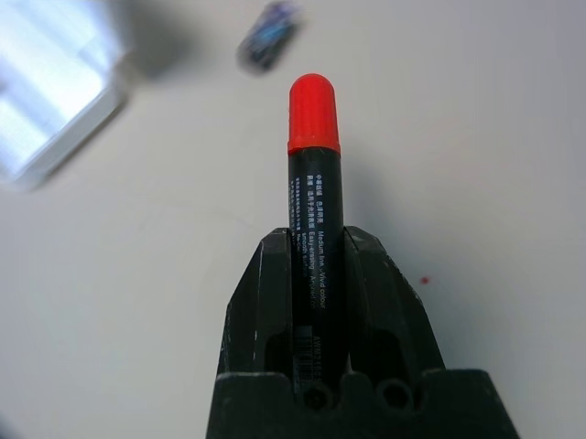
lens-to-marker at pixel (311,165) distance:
113 mm.
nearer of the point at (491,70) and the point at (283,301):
The point at (283,301).
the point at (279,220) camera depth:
206 mm.
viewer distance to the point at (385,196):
209 mm.
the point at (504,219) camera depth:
208 mm.
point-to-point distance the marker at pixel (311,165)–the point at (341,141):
109 mm.
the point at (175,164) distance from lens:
211 mm.
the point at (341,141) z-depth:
214 mm.
